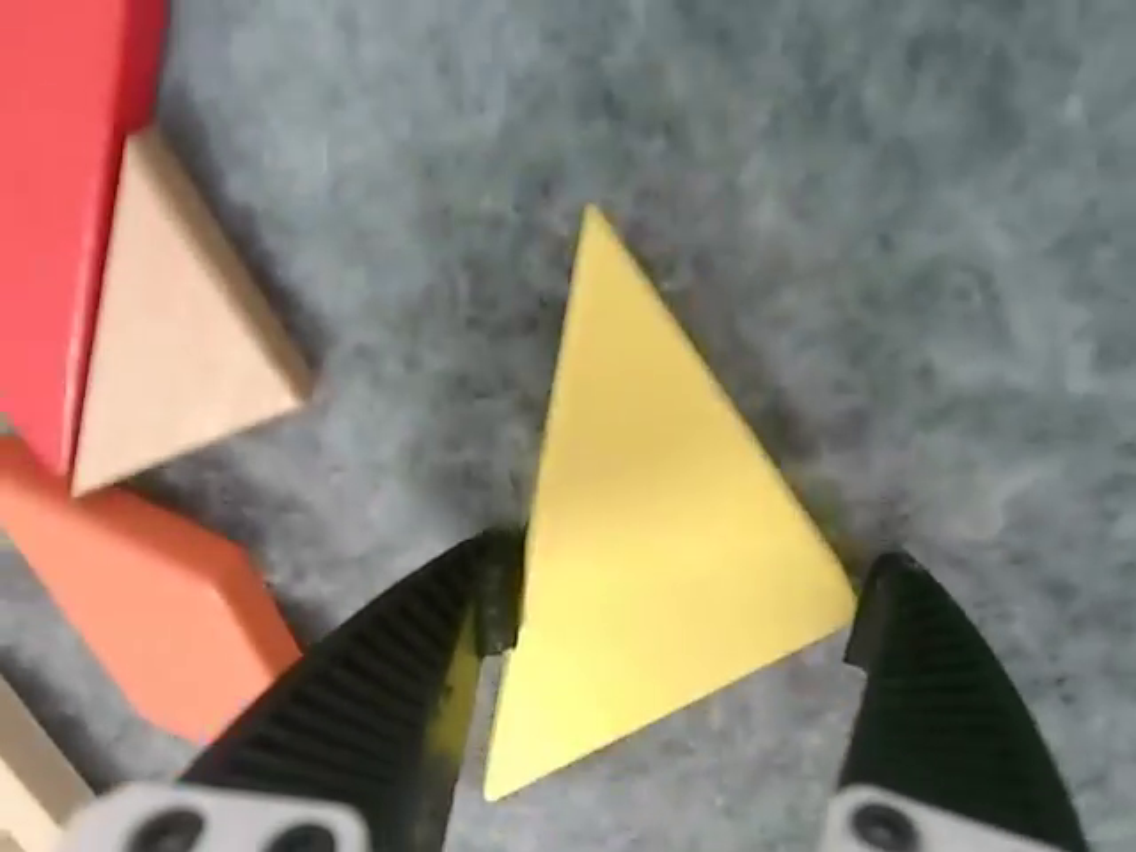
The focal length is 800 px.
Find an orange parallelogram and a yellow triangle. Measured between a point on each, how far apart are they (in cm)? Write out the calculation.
Orange parallelogram: pixel (151, 602), depth ~ 11.1 cm
Yellow triangle: pixel (650, 446), depth ~ 10.4 cm
Gap in the image plane ~ 7.2 cm
Depth gap = 11.1 - 10.4 = 0.7 cm
Total distance = sqrt(gap in the image plane**2 + depth gap**2) = sqrt(7.2**2 + 0.7**2) = 7.2 cm
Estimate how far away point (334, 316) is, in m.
0.102
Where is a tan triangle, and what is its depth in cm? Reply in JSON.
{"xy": [176, 338], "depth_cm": 9.5}
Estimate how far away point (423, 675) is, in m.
0.092
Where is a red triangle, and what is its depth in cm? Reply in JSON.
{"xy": [63, 158], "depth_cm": 8.5}
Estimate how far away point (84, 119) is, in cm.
8.3
